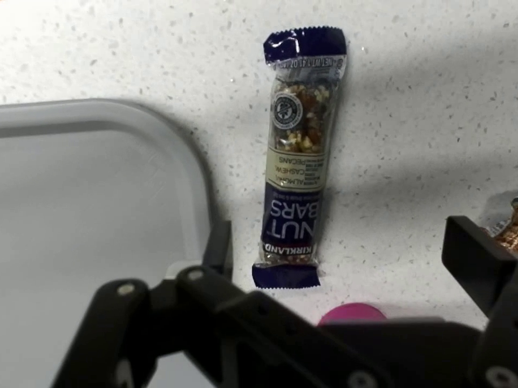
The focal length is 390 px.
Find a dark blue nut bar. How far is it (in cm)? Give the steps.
Position in the image: (295, 173)
Endpoints: (294, 288), (306, 27)
Apparent span = √((306 − 294)² + (288 − 27)²) = 261 px
True span ≈ 16.1 cm
Distance from the camera = focal length × true span ÷ apparent span = 390 × 16.1 ÷ 261 = 24.1 cm
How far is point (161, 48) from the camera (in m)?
0.217
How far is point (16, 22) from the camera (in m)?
0.209
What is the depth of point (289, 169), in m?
0.227
